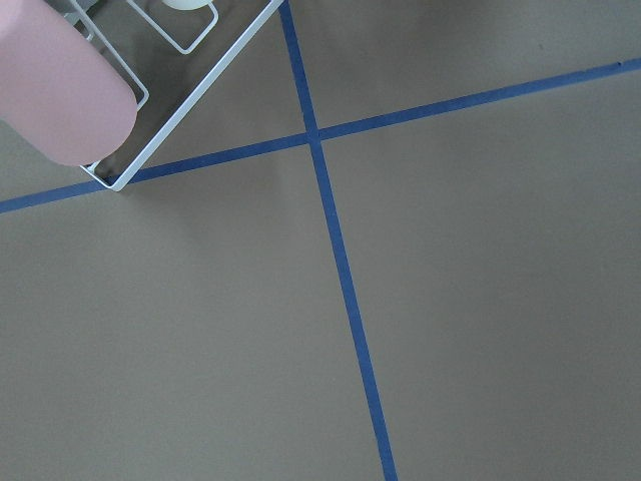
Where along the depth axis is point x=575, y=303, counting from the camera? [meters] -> I'd say 0.378 metres.
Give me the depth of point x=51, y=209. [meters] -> Maybe 0.394 metres.
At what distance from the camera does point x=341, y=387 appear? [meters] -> Looks like 0.378 metres.
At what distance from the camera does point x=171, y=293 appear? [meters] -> The depth is 0.387 metres.
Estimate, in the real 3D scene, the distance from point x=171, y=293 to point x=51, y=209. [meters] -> Around 0.126 metres.
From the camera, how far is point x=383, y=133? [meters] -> It's 0.392 metres away.
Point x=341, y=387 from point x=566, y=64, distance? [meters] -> My estimate is 0.329 metres.
